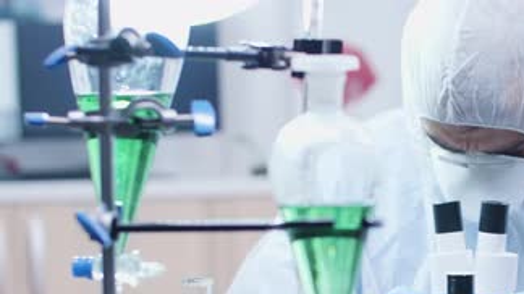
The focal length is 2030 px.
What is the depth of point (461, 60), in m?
2.152
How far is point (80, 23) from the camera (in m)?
1.681
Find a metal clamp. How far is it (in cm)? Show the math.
Location: (135, 118)
Edge pixels: (25, 120), (217, 118)
Span in pixels = sqrt((217 - 25)**2 + (120 - 118)**2) = 192 px
Real span ~ 14.0 cm
Distance = focal length * real span / span in pixels = 2030 * 14.0 / 192 = 148.0 cm
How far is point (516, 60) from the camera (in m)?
2.168
